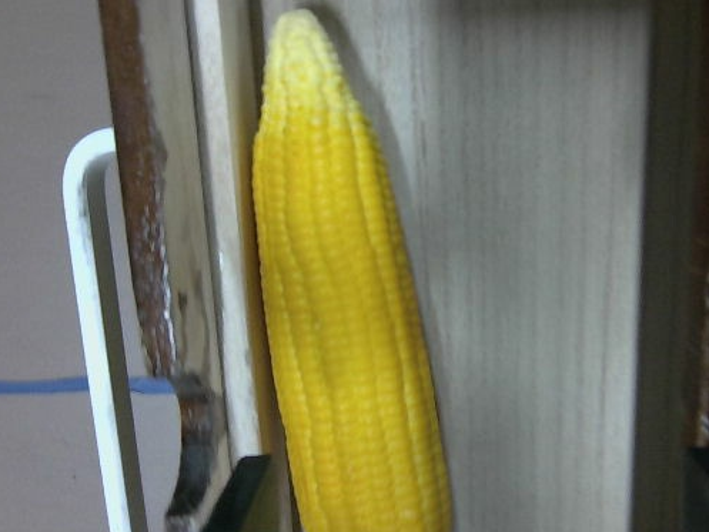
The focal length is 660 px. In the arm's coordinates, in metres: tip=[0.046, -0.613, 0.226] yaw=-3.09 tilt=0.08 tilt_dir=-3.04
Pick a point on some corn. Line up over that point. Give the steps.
Corn: at (347, 341)
Spot straight below the gripper: (439, 362)
Error right in the image ≈ -0.032 m
Error up in the image ≈ 0.019 m
Image right, in the arm's axes = (cos(yaw), sin(yaw)) = (cos(-3.09), sin(-3.09)) = (-0.999, -0.052)
Image up, in the arm's axes = (-sin(yaw), cos(yaw)) = (0.052, -0.999)
Move = error right × image right + error up × image up = -0.032 × (-0.999, -0.052) + 0.019 × (0.052, -0.999) = (0.033, -0.017) m
Target = tip + move = (0.046, -0.613) + (0.033, -0.017) = (0.079, -0.630) m
Distance to move = √(0.033² + (-0.017)²) = 0.037 m
Already lined up (within 0.02 m)? 0.037 ≥ 0.02, so no
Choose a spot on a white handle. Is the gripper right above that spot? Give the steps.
White handle: at (90, 159)
Spot straight below the gripper: (439, 362)
Error right in the image ≈ -0.108 m
Error up in the image ≈ 0.076 m
Image right, in the arm's axes = (cos(yaw), sin(yaw)) = (cos(-3.09), sin(-3.09)) = (-0.999, -0.052)
Image up, in the arm's axes = (-sin(yaw), cos(yaw)) = (0.052, -0.999)
Move = error right × image right + error up × image up = -0.108 × (-0.999, -0.052) + 0.076 × (0.052, -0.999) = (0.112, -0.070) m
Target = tip + move = (0.046, -0.613) + (0.112, -0.070) = (0.158, -0.683) m
Distance to move = √(0.112² + (-0.070)²) = 0.132 m
Lined up (within 0.02 m)? 0.132 ≥ 0.02, so no
